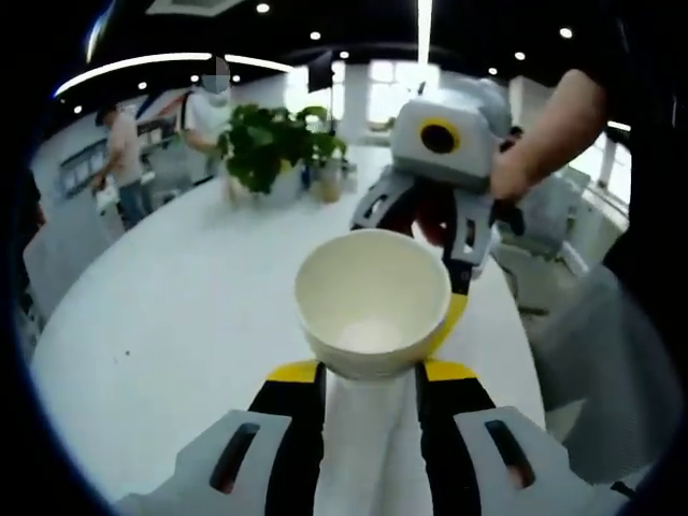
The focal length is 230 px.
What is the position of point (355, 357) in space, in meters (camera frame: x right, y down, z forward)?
(-0.004, 0.037, 0.084)

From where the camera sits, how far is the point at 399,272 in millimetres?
125

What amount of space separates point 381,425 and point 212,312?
278mm

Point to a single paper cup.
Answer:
[372, 303]

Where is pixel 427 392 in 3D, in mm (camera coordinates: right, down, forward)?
(24, 51, 76)

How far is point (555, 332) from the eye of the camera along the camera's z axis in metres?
0.226

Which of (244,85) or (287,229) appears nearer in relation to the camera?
(287,229)

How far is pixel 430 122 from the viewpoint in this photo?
0.114 meters

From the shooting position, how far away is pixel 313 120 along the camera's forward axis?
0.503 metres

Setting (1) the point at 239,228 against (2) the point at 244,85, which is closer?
(1) the point at 239,228

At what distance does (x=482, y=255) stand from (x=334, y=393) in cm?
19.3

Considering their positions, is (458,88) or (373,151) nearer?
(458,88)

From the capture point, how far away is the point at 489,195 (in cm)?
15.2

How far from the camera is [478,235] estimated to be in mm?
143

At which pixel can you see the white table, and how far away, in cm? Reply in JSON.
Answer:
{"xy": [183, 312], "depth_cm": 27.3}

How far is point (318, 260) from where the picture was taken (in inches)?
4.53

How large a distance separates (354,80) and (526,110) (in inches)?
145.99

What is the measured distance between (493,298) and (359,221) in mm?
288

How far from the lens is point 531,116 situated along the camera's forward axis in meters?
2.863
